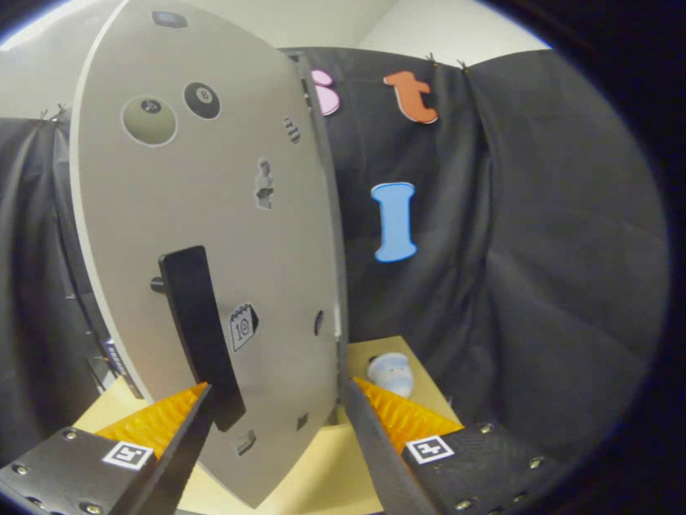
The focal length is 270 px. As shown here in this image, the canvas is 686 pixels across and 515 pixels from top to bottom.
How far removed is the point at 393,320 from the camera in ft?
3.467

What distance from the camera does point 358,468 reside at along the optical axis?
41.7cm

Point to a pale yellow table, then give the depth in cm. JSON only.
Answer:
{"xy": [324, 478], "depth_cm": 39.2}

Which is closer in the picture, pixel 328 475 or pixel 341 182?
pixel 328 475

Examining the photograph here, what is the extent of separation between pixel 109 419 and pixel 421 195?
4.471 ft

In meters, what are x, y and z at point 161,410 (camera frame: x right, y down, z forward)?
(-0.077, 0.079, 0.083)

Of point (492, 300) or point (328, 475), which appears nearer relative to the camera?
point (328, 475)

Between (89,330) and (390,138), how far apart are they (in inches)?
56.71

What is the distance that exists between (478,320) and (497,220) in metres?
0.484

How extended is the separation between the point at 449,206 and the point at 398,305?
1.530 feet

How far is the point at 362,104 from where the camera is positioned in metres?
0.788

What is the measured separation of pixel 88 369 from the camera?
2.186 ft

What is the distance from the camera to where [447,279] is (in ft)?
3.307

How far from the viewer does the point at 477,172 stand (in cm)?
89.1

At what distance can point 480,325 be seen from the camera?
1048 mm

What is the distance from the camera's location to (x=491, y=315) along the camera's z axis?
0.994 metres

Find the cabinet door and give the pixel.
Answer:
(208, 246)

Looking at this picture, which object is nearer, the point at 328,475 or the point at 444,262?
the point at 328,475

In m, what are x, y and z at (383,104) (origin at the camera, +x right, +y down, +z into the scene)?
(0.172, -0.594, 0.789)
